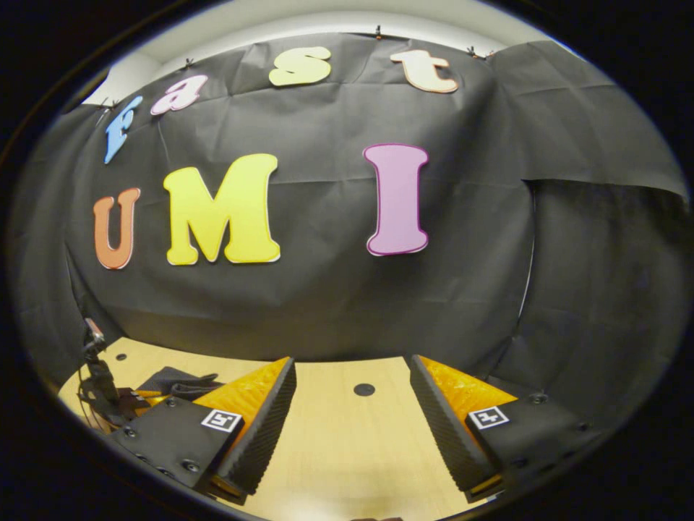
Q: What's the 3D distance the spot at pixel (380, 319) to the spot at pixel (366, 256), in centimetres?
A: About 21.1 cm apart.
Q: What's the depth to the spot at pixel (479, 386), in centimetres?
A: Its depth is about 8.6 cm.
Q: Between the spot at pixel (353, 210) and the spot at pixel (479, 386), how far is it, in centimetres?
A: My estimate is 50.5 cm.
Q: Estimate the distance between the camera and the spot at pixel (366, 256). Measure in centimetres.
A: It's roughly 56.8 cm from the lens.
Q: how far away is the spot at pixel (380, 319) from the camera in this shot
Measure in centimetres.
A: Around 62.4 cm.
